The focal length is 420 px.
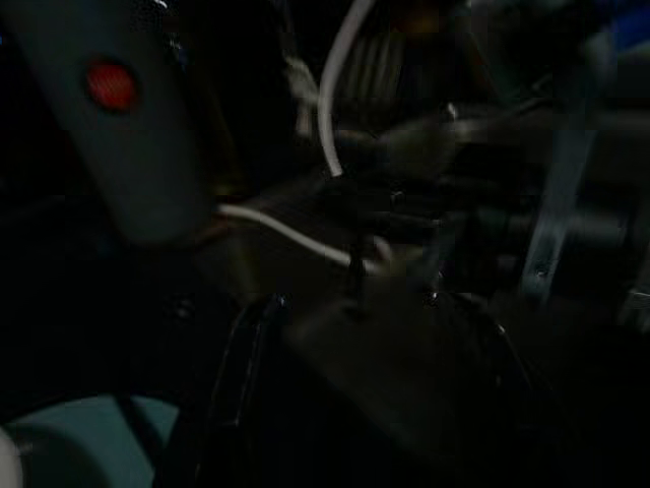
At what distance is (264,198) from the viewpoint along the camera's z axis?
52.0 cm

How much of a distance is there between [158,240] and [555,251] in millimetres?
364

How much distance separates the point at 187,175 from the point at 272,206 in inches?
4.51

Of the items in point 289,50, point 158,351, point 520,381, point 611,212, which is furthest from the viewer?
point 289,50

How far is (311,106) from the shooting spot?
528 millimetres

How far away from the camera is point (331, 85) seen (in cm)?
43.3

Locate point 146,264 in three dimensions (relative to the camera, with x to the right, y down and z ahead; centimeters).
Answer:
(-18.2, 2.0, 41.4)

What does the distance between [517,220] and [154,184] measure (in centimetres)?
33.8

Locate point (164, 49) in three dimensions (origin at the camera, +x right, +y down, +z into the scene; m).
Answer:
(-0.158, -0.189, 0.396)

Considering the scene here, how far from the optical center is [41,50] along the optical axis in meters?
0.326

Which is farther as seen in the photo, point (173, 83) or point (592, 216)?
point (173, 83)

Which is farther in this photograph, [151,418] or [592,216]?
[151,418]

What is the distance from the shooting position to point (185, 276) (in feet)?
1.269

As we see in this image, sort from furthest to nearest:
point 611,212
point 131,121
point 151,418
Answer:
1. point 131,121
2. point 151,418
3. point 611,212

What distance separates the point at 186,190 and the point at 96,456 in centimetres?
27.0

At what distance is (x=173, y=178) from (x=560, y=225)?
355mm

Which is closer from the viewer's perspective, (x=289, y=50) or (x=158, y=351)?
(x=158, y=351)

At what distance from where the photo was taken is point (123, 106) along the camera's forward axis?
36.1 centimetres

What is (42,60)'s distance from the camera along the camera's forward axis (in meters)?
0.329

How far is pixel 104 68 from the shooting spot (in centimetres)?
34.4

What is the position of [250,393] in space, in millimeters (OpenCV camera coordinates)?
(-14, 26, 72)

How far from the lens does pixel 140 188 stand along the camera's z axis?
0.391 m

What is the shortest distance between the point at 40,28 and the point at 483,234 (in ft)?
1.195
